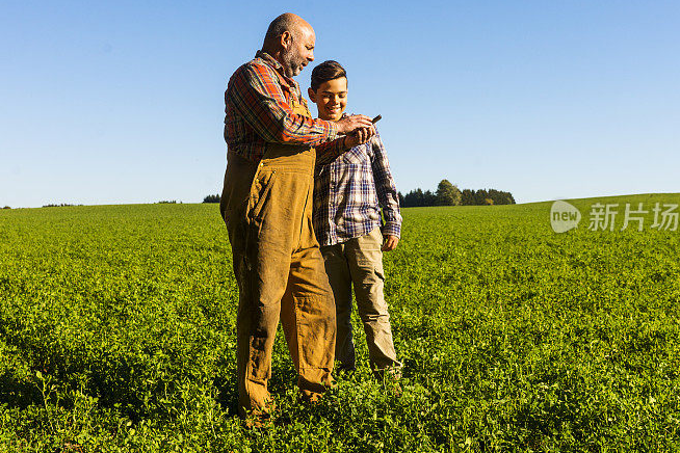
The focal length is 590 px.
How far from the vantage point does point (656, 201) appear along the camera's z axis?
61611 mm

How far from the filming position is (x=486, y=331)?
6.57 metres

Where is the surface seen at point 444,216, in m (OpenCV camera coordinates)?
(7.65, -0.73, 42.86)

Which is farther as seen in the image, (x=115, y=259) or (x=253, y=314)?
(x=115, y=259)

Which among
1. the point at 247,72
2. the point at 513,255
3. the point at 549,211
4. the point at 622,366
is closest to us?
the point at 247,72

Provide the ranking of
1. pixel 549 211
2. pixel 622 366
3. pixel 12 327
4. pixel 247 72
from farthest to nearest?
pixel 549 211
pixel 12 327
pixel 622 366
pixel 247 72

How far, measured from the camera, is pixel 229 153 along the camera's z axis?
12.7 ft

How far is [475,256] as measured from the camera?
14835mm

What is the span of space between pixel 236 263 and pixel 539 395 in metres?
2.36

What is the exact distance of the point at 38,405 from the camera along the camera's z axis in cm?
486

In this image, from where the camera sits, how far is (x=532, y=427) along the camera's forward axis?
4.04 metres

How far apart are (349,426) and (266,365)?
2.25 feet

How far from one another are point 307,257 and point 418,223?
2937cm

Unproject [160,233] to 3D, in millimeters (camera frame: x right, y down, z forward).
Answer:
(-7886, 289, 26352)

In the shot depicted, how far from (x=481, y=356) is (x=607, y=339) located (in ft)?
7.42

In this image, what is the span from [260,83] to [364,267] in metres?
1.65

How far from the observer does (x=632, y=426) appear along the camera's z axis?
369 centimetres

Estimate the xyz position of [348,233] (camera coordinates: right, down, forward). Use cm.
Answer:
(7, 5, 445)

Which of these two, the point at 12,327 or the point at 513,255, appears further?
the point at 513,255

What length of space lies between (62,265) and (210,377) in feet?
34.3

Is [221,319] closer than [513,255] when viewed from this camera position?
Yes

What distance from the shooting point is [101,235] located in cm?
2549

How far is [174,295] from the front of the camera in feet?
29.3
